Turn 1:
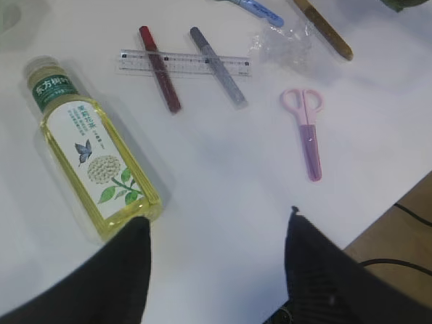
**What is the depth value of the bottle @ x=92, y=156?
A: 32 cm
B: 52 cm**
A

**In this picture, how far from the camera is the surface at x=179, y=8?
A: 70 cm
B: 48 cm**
B

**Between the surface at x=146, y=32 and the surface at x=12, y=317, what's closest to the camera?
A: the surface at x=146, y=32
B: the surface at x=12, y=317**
B

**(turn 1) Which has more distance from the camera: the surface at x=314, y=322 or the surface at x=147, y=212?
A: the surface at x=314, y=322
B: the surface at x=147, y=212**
B

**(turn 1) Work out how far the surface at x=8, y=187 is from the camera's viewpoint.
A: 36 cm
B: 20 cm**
A

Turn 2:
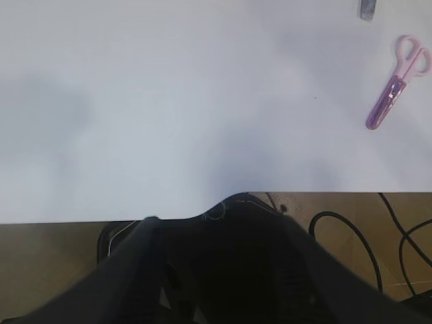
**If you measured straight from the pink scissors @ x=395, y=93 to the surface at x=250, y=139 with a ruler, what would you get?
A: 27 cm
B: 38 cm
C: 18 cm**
C

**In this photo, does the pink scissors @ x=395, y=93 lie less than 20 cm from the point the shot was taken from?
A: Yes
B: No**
B

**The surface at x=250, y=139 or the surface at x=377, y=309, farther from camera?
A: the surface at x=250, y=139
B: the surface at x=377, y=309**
A

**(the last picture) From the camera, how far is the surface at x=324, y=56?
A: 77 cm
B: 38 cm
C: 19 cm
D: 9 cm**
B

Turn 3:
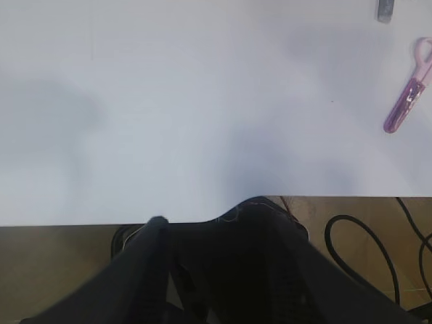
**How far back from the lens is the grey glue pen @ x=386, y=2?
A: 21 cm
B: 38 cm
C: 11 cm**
B

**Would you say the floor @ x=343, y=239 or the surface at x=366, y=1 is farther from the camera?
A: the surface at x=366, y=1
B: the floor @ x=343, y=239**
B

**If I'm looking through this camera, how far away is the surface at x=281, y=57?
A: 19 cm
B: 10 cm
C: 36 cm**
C

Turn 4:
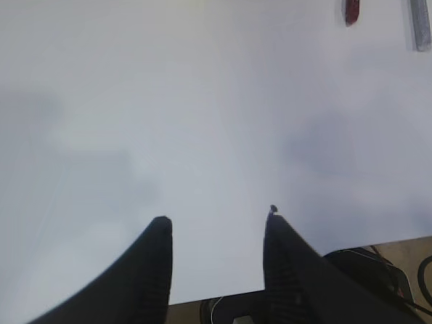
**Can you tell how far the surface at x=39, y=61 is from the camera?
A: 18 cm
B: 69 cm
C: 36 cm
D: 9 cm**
C

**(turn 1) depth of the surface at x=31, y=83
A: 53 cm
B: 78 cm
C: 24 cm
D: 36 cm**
D

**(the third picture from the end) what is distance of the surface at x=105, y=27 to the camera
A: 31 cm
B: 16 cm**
A

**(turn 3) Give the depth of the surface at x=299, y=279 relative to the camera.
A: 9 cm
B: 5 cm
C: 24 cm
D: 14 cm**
A

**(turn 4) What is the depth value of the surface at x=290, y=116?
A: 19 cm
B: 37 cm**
B

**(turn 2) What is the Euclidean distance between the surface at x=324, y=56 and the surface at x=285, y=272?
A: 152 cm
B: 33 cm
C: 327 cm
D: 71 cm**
B

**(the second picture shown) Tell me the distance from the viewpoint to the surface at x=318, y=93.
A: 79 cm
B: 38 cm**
B

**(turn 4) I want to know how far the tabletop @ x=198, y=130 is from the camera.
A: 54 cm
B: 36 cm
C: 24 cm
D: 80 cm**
B

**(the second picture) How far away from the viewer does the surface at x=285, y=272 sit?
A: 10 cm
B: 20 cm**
A

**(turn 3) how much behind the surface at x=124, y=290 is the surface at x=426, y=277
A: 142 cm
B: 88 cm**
A

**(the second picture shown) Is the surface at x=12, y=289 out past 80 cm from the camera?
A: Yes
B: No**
A

